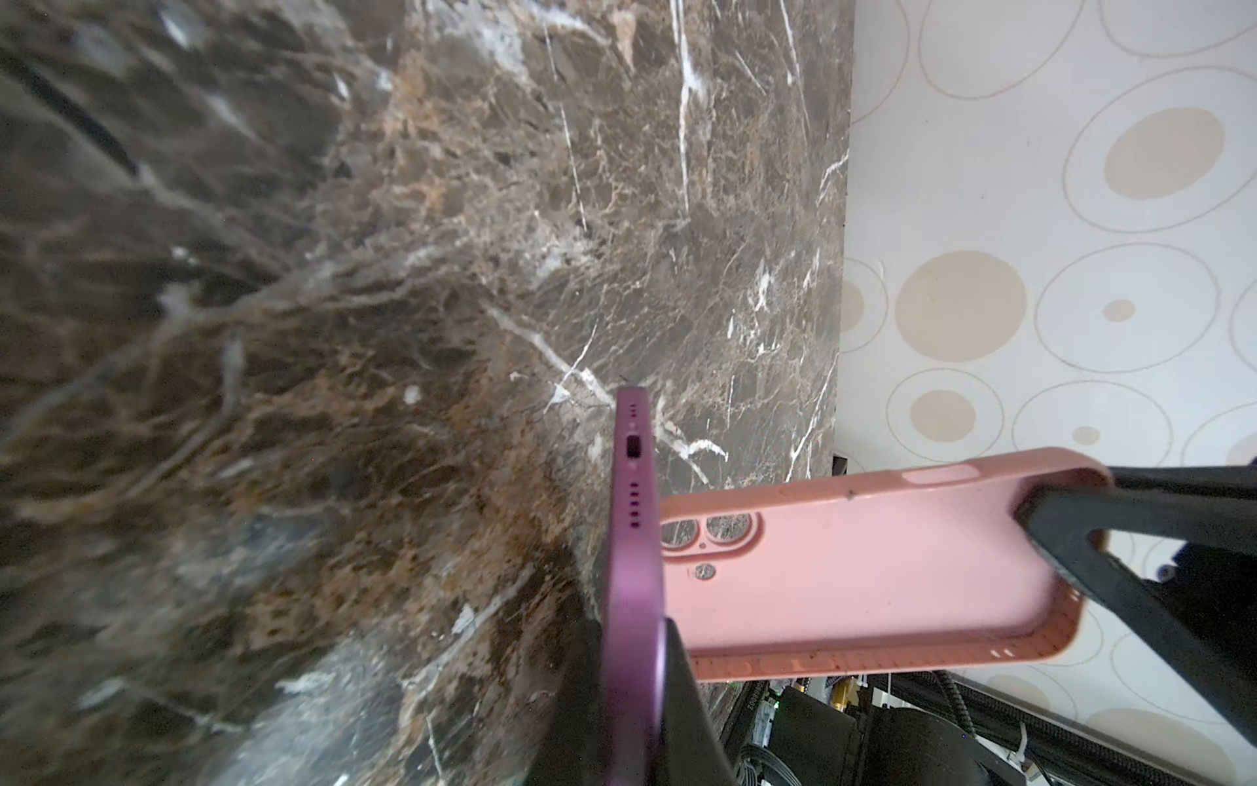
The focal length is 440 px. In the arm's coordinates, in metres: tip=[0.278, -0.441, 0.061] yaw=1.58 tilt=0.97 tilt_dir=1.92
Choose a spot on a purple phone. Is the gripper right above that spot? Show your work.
Purple phone: at (635, 566)
Spot straight below the gripper: (485, 575)
Gap right in the image ≈ -0.015 m (measured in the arm's xy plane; from this camera angle, the point appears right of the landing spot)
Gap up in the image ≈ 0.029 m
Image right, in the arm's axes = (cos(yaw), sin(yaw)) = (cos(1.58), sin(1.58)) = (-0.009, 1.000)
Image up, in the arm's axes = (-sin(yaw), cos(yaw)) = (-1.000, -0.009)
Move = gap right × image right + gap up × image up = -0.015 × (-0.009, 1.000) + 0.029 × (-1.000, -0.009) = (-0.029, -0.015) m
Goal = tip + move = (0.278, -0.441) + (-0.029, -0.015) = (0.249, -0.456) m
Distance to move = √((-0.029)² + (-0.015)²) = 0.033 m
Lined up (within 0.02 m)? 0.033 ≥ 0.02, so no
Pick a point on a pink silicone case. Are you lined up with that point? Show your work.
Pink silicone case: at (884, 571)
Spot straight below the gripper: (485, 575)
Gap right in the image ≈ 0.098 m
Gap up in the image ≈ -0.017 m
Image right, in the arm's axes = (cos(yaw), sin(yaw)) = (cos(1.58), sin(1.58)) = (-0.009, 1.000)
Image up, in the arm's axes = (-sin(yaw), cos(yaw)) = (-1.000, -0.009)
Move = gap right × image right + gap up × image up = 0.098 × (-0.009, 1.000) + (-0.017) × (-1.000, -0.009) = (0.016, 0.098) m
Goal = tip + move = (0.278, -0.441) + (0.016, 0.098) = (0.294, -0.343) m
Distance to move = √(0.016² + 0.098²) = 0.099 m
Lined up (within 0.02 m)? 0.099 ≥ 0.02, so no
